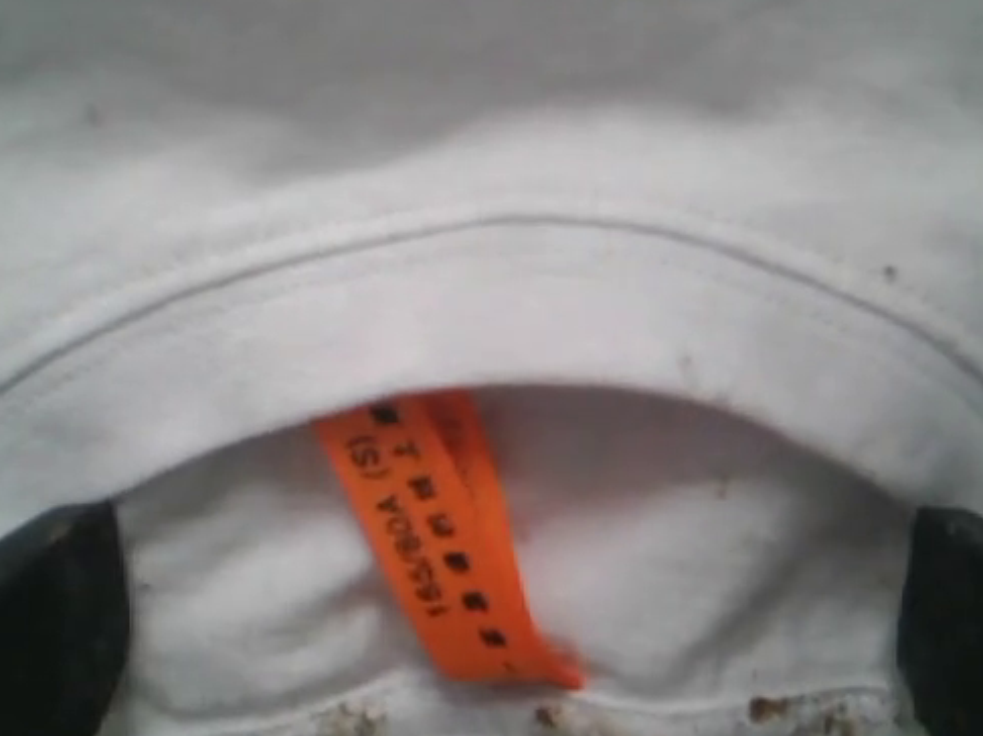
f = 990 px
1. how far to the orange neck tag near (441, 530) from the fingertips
0.4 in in a straight line.
